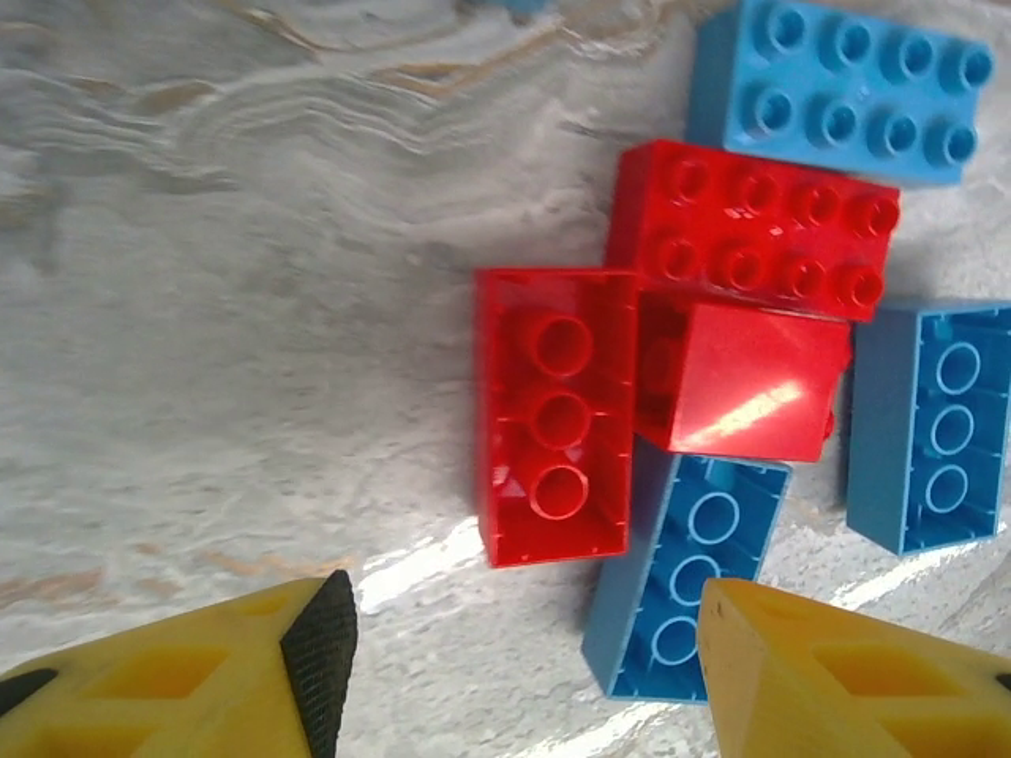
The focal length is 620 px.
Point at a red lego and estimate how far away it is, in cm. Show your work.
Position in the image: (556, 327)
Opposite edges: (556, 269), (556, 559)
Size in pixels = 559 - 269 = 290 px
Actual size ≈ 6.3 cm
Distance = focal length · actual size / size in pixels = 620 · 6.3 / 290 = 13.5 cm
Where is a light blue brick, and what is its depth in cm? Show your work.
Position in the image: (932, 359)
Opposite edges: (923, 549), (935, 300)
Size in pixels = √((935 - 923)² + (549 - 300)²) = 249 px
Actual size ≈ 6.5 cm
Distance = focal length · actual size / size in pixels = 620 · 6.5 / 249 = 16.2 cm
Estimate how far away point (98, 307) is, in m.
0.127
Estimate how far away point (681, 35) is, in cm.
14.3
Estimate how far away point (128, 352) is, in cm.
13.0
